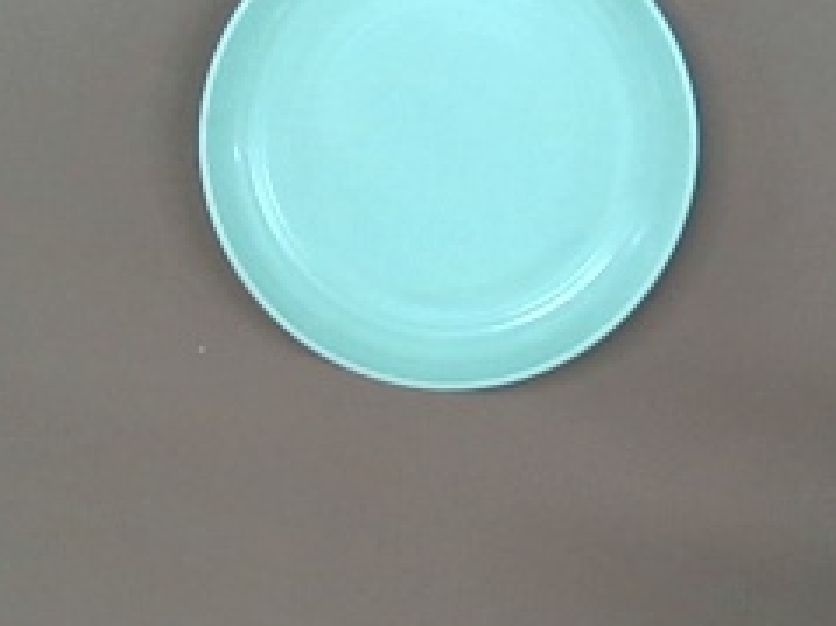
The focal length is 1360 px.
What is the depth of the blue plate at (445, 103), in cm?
54.9
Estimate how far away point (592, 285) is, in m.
0.565
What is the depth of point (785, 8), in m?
0.551
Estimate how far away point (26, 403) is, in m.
0.598
